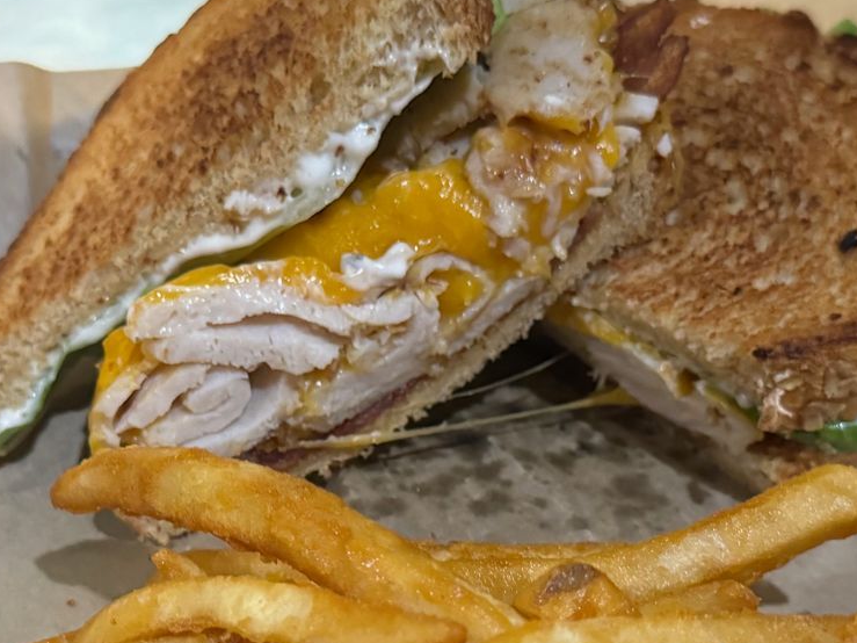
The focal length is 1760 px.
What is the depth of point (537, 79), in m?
0.260
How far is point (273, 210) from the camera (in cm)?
25.2
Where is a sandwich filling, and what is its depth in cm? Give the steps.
Location: (394, 241)
Endpoints: (96, 447), (612, 55)
Span in the image = sqrt((612 - 96)^2 + (447 - 55)^2) = 648 px
Actual span: about 9.6 cm
Depth = focal length * actual span / span in the image = 1760 * 9.6 / 648 = 26.1 cm
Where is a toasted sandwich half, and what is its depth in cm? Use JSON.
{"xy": [321, 199], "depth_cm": 25.4}
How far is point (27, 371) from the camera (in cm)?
25.6
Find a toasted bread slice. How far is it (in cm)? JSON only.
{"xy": [215, 143], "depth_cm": 24.7}
